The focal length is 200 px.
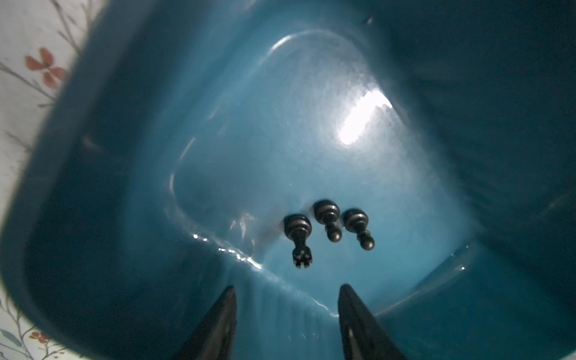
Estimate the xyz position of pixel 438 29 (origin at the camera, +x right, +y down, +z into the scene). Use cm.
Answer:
(4.6, -4.3, 6.2)

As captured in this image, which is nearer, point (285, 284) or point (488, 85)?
point (488, 85)

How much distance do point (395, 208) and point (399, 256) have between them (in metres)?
0.048

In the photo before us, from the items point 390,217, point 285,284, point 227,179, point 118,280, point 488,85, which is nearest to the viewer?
point 488,85

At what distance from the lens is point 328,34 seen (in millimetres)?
85

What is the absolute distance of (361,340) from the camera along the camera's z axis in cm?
6.7

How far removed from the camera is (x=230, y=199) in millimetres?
121

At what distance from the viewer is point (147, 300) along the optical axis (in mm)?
92

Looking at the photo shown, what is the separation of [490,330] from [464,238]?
6.0 centimetres

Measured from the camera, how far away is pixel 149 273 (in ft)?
0.315

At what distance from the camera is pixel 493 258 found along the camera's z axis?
0.156m

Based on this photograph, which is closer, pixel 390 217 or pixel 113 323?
pixel 113 323

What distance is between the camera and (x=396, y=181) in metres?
0.125

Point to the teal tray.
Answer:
[93, 156]

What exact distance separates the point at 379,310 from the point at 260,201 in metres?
0.161

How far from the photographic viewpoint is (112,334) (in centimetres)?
7.7

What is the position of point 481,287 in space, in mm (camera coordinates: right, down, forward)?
(152, 79, 159)

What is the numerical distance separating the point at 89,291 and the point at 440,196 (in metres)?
0.184
